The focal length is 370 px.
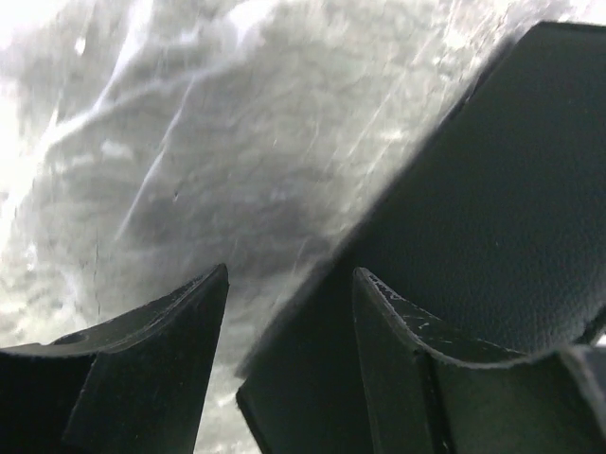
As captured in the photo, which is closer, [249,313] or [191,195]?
[191,195]

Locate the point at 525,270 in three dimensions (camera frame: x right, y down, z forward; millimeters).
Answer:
(79, 14, 130)

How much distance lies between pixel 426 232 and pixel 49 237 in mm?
138

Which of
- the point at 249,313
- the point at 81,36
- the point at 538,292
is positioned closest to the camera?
the point at 81,36

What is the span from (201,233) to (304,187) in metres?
0.04

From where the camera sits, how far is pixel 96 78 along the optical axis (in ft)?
0.34

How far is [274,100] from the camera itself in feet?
0.42

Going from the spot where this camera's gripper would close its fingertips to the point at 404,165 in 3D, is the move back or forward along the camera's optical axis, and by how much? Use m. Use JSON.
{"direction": "forward", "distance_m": 0.024}

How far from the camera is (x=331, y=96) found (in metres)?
0.14

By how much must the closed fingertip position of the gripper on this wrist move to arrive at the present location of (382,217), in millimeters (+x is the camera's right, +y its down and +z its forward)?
(43, -23, 21)

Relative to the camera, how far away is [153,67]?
0.11m

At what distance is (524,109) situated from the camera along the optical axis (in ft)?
0.50

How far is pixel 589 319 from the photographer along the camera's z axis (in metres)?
0.12

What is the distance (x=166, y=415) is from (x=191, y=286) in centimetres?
3.8

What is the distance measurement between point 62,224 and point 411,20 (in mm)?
143

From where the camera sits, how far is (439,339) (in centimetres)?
7.8

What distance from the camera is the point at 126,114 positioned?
0.362 ft

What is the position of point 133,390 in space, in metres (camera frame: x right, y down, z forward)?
(-0.032, 0.031, 0.071)

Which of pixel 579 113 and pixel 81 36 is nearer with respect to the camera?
pixel 81 36

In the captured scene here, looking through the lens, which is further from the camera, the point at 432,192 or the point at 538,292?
the point at 432,192

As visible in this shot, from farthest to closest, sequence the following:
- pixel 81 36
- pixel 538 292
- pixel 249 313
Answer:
pixel 249 313
pixel 538 292
pixel 81 36

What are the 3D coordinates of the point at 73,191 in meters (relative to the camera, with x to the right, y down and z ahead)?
(-0.070, -0.012, 0.113)

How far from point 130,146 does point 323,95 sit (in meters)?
0.07

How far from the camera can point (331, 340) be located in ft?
0.53

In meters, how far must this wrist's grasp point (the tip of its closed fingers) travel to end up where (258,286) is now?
0.02

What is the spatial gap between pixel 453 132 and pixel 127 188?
0.446ft

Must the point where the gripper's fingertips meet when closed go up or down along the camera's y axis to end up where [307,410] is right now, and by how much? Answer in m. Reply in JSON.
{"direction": "down", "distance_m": 0.058}
